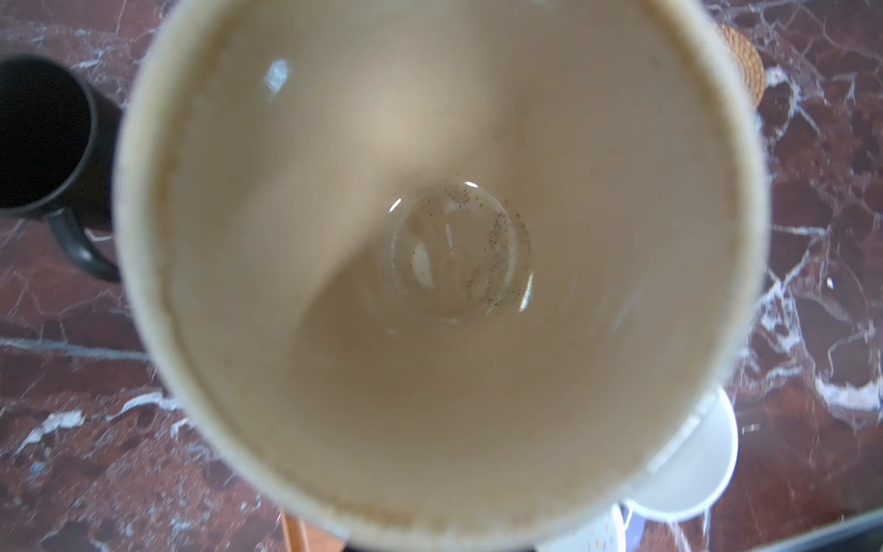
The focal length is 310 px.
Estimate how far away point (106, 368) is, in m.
0.264
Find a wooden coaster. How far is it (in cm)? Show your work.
Position in the image: (746, 56)
Opposite edges: (731, 27), (763, 93)
Size in the image = sqrt((763 - 731)^2 + (93 - 27)^2) = 73 px
Real size: about 7.1 cm
Depth = focal length * real size / size in the image = 310 * 7.1 / 73 = 30.2 cm
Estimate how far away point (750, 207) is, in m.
0.039
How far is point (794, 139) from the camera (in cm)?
30.7
